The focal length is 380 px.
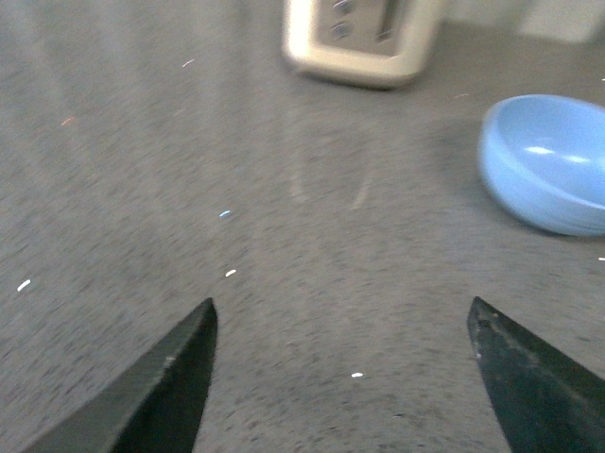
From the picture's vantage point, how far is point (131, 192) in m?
0.294

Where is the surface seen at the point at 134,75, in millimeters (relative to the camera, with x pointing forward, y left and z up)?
(413, 185, 174)

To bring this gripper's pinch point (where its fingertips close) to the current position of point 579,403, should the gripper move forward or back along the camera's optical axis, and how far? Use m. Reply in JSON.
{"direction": "back", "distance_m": 0.036}

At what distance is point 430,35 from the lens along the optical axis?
0.346 m

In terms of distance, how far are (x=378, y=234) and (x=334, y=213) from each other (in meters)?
0.038

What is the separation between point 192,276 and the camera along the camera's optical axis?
0.809ft

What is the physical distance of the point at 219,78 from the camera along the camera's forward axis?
419 mm

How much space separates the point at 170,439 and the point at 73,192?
27.4 cm

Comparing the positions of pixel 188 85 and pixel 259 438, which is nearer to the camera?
pixel 259 438

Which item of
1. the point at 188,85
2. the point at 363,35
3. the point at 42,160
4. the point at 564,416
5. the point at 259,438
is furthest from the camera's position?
the point at 188,85

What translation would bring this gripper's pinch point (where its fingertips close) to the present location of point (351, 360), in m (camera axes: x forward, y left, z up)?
(0.116, -0.019, -0.053)

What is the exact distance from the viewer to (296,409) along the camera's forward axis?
0.198 m

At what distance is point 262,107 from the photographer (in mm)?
387

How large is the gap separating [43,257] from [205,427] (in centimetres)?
15.9

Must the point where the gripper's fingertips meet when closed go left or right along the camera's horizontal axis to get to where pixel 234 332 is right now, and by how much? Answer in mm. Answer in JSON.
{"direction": "left", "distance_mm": 49}

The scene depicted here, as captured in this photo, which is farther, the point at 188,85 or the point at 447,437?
the point at 188,85

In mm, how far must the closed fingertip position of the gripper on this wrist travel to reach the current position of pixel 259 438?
123

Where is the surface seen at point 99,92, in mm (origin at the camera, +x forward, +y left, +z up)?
(385, 208, 144)

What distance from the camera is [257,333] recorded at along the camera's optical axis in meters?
0.224

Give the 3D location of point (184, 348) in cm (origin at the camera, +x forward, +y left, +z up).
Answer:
(7.8, 2.4, -2.4)

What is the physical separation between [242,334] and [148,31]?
449mm

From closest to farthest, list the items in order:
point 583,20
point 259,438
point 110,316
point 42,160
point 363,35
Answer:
point 259,438
point 110,316
point 42,160
point 363,35
point 583,20

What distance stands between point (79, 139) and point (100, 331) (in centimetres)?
19.9

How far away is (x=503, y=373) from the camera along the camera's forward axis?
8.4cm

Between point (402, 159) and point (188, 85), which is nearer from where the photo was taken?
point (402, 159)

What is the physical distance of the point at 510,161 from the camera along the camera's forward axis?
27.0 centimetres

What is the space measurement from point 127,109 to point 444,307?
33.8 centimetres
